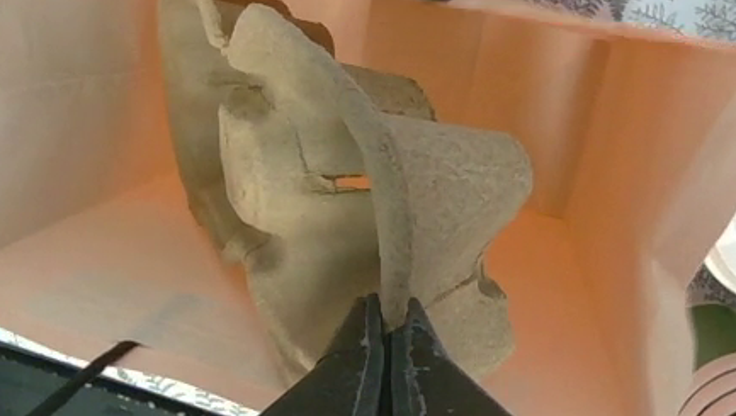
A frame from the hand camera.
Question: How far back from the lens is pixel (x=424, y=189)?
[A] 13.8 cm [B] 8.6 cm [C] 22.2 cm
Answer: [A] 13.8 cm

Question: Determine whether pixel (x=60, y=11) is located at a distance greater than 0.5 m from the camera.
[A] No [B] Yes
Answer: [A] No

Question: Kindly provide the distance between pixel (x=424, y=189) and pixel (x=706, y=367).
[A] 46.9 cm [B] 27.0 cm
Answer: [B] 27.0 cm

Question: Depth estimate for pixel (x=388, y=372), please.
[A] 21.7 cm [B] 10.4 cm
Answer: [B] 10.4 cm

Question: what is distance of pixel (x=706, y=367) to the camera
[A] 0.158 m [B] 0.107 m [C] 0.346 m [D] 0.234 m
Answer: [C] 0.346 m

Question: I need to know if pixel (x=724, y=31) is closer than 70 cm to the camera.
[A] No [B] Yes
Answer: [B] Yes

